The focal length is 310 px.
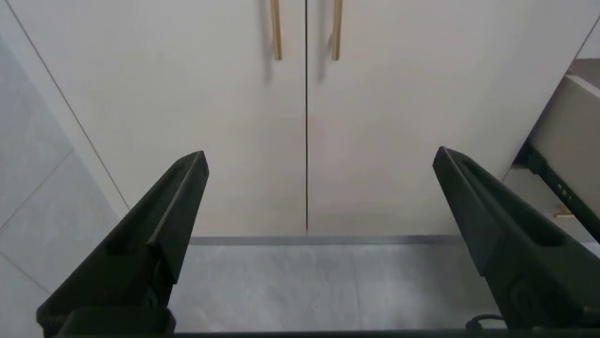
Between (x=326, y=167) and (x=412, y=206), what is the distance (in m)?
0.217

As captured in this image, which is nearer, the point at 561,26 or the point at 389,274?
the point at 561,26

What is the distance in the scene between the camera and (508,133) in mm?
515

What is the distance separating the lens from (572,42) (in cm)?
41.5

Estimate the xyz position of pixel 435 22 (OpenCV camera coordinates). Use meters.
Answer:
(0.172, -0.186, 0.391)

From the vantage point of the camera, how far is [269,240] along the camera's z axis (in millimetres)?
765

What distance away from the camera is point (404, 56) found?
0.420 metres

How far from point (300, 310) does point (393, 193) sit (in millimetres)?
330

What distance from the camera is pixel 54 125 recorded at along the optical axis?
50.5 centimetres

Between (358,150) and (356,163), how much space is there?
3.0cm

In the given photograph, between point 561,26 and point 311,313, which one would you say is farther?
point 311,313

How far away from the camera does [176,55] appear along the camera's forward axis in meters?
0.414

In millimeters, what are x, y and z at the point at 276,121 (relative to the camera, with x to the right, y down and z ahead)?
(-37, -74, 485)

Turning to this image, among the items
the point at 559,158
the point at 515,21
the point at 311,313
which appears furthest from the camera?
the point at 311,313

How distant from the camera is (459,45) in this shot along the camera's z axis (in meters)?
0.412

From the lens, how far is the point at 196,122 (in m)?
0.486

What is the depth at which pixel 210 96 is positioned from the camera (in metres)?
0.455

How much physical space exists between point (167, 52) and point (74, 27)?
4.52 inches

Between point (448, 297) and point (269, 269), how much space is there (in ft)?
1.374

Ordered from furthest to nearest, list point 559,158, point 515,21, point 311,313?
point 311,313 > point 559,158 > point 515,21

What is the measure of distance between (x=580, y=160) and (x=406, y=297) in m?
0.424

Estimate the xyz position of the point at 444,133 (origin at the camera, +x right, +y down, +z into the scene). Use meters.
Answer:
(0.239, -0.060, 0.508)

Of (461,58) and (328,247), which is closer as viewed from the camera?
(461,58)
